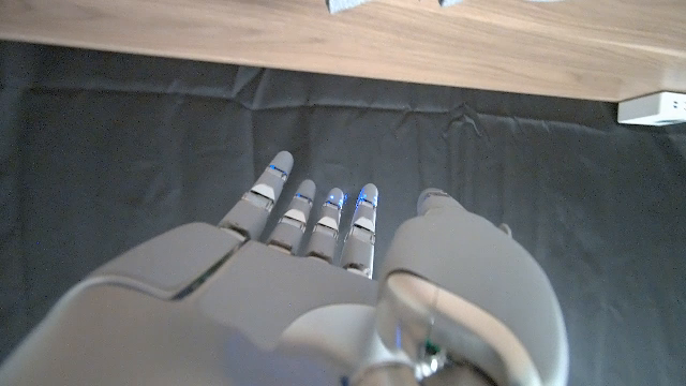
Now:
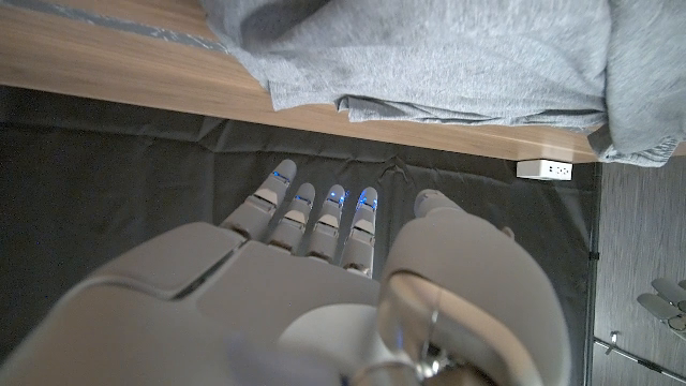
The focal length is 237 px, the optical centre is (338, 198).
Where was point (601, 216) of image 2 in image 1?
out of view
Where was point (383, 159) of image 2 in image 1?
[447, 108]
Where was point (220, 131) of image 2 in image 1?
[257, 83]
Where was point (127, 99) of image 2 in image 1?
[152, 45]
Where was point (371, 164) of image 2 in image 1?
[434, 115]
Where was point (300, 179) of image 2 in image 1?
[351, 137]
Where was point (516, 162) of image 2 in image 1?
[616, 103]
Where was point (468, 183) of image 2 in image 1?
[555, 134]
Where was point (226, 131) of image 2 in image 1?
[264, 83]
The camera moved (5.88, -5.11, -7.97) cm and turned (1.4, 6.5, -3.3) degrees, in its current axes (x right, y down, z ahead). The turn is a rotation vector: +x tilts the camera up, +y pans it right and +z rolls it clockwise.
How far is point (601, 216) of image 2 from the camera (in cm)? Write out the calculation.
In image 1: out of view, so can't triangulate
Estimated depth ≈ 82.8 cm
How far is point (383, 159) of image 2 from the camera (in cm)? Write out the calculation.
In image 1: (447, 108)
Lens distortion: small, but non-square pixels can throw off triangulation
Estimated depth ≈ 55.1 cm
